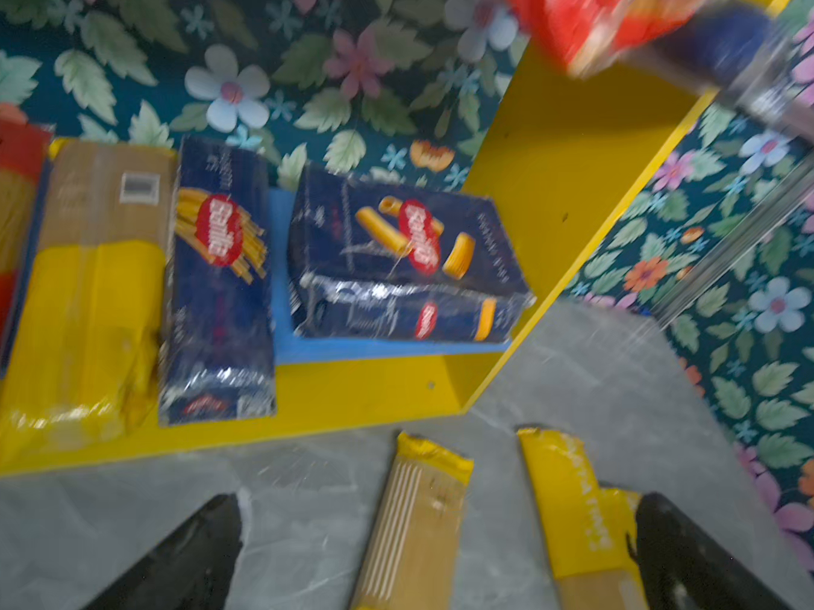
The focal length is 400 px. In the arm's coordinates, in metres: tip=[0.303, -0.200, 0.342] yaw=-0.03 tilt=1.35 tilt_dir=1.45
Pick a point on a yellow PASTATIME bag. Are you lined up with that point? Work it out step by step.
Yellow PASTATIME bag: at (401, 605)
Where the gripper would land, going straight down: below the image
Error right in the image ≈ 0.090 m
Error up in the image ≈ 0.057 m
Image right, in the arm's axes = (cos(yaw), sin(yaw)) = (cos(-0.03), sin(-0.03)) = (1.000, -0.030)
Image up, in the arm's axes = (-sin(yaw), cos(yaw)) = (0.030, 1.000)
Move = error right × image right + error up × image up = 0.090 × (1.000, -0.030) + 0.057 × (0.030, 1.000) = (0.092, 0.054) m
Goal = tip + move = (0.303, -0.200) + (0.092, 0.054) = (0.395, -0.146) m
Distance to move = √(0.092² + 0.054²) = 0.107 m
Lined up (within 0.02 m)? 0.107 ≥ 0.02, so no
